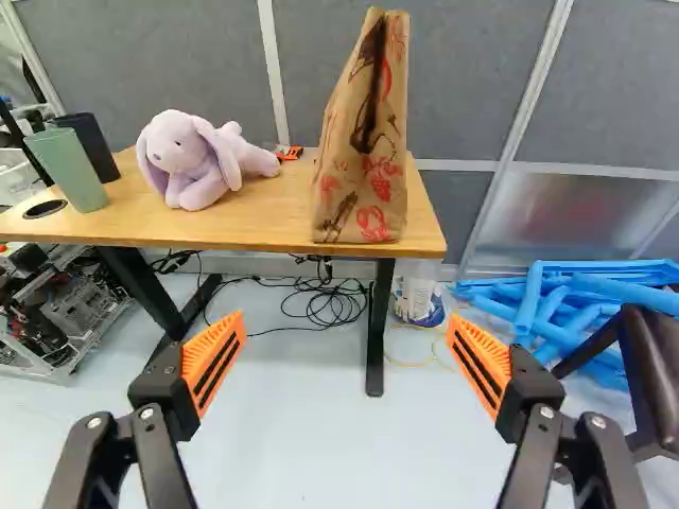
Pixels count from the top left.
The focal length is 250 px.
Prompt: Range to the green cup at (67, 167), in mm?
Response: 514

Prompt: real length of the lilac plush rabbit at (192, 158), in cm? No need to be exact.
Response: 25

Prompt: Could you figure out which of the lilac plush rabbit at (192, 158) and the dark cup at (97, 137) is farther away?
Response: dark cup

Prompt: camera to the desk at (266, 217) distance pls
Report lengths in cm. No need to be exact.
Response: 57

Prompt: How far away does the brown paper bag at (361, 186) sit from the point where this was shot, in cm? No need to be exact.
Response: 44

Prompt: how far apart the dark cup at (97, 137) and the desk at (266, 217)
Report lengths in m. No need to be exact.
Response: 0.53

